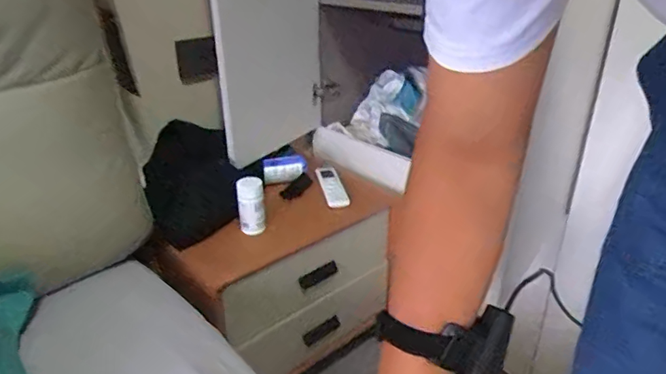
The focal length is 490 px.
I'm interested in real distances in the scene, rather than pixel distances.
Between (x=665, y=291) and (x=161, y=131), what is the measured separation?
0.969m

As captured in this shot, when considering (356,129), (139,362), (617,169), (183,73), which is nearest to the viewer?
(617,169)

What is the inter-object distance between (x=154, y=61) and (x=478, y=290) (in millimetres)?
840

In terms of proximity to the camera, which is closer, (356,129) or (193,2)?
(193,2)

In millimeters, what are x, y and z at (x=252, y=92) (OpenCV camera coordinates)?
(-180, -212, 1095)

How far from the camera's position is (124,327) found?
929mm

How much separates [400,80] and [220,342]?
2.620ft

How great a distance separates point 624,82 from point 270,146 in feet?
2.533

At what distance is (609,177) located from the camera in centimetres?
87.0

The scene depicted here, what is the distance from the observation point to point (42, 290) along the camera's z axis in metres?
0.799

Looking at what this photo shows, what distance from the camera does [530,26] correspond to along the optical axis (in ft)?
0.931

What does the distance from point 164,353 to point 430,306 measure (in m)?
0.789

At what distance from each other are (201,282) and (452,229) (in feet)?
2.539

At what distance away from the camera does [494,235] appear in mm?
373

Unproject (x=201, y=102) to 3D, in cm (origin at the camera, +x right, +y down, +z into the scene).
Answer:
(-31.1, -19.8, 115.1)

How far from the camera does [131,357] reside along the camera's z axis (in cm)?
94.7

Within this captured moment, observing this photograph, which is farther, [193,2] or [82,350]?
[193,2]

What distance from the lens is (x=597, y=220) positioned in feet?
2.897

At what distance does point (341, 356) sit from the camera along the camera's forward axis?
127.6cm

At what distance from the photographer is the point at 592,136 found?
86.1 centimetres

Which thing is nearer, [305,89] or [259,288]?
[259,288]

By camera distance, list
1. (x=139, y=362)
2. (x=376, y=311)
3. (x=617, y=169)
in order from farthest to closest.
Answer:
(x=376, y=311) → (x=139, y=362) → (x=617, y=169)

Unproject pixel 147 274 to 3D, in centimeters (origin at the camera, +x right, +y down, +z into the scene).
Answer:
(-35.7, 16.9, 93.9)
